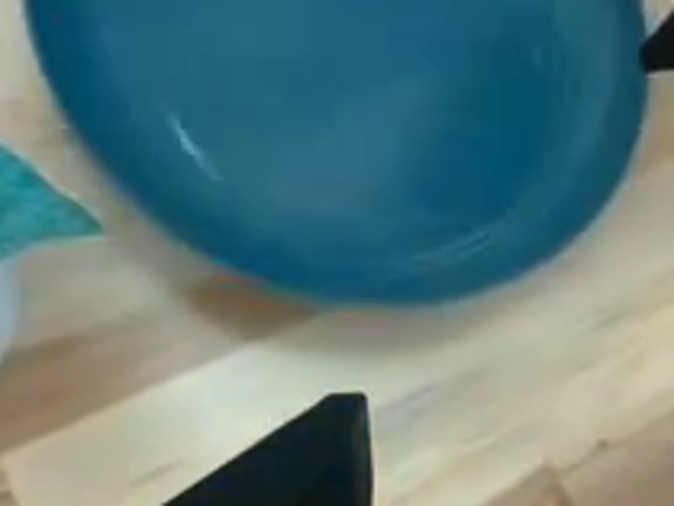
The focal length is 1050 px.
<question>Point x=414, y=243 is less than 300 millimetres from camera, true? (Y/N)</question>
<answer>N</answer>
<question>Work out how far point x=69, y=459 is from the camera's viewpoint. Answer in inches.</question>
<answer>16.0</answer>
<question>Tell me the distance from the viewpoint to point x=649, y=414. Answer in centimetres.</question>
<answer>42.0</answer>
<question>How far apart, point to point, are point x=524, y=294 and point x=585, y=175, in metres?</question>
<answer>0.059</answer>
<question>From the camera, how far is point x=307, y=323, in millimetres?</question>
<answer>424</answer>
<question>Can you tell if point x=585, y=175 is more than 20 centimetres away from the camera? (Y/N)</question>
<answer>Y</answer>
